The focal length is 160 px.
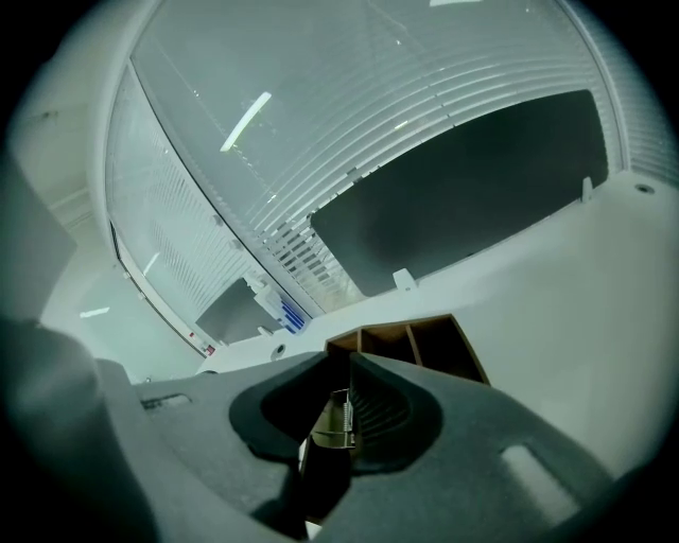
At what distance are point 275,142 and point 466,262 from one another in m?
0.480

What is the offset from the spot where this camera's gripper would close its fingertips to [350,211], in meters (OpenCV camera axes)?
(0.023, -0.162, 0.172)

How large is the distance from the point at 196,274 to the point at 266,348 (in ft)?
1.392

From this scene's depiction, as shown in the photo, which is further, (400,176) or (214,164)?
(214,164)

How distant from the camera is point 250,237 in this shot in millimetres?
411

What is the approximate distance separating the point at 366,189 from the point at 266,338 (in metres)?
0.631

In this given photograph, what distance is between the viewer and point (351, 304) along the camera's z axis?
1.478 feet

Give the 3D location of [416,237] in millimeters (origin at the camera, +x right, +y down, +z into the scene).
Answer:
(138, -65, 280)

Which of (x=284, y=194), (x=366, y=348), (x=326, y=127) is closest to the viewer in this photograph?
(x=366, y=348)

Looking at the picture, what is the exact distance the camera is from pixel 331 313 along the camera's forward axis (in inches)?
18.89

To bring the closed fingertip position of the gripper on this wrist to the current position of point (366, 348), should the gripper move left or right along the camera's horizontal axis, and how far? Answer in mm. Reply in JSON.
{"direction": "right", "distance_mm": 35}

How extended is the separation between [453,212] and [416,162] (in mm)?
108

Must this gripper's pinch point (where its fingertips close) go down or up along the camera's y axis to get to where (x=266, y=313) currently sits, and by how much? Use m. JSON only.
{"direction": "down", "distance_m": 0.092}

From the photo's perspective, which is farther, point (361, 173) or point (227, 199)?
point (227, 199)

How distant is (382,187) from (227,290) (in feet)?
1.927

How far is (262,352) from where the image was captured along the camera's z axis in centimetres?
52.8

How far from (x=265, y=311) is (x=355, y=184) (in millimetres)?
489

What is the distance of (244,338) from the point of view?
697 mm

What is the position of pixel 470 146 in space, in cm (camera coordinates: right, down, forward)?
(20.5, -20.0, 17.6)

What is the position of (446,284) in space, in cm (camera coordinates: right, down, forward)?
(21.3, 2.6, 29.5)

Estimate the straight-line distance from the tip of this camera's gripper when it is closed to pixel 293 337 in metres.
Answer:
0.441

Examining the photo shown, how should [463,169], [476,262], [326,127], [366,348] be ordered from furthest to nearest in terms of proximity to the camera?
[476,262]
[326,127]
[463,169]
[366,348]

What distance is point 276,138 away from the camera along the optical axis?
266 millimetres

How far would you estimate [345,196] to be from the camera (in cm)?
26.7

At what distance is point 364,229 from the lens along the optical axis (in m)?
0.292

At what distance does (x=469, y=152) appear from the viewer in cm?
18.1

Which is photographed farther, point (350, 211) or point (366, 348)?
point (350, 211)
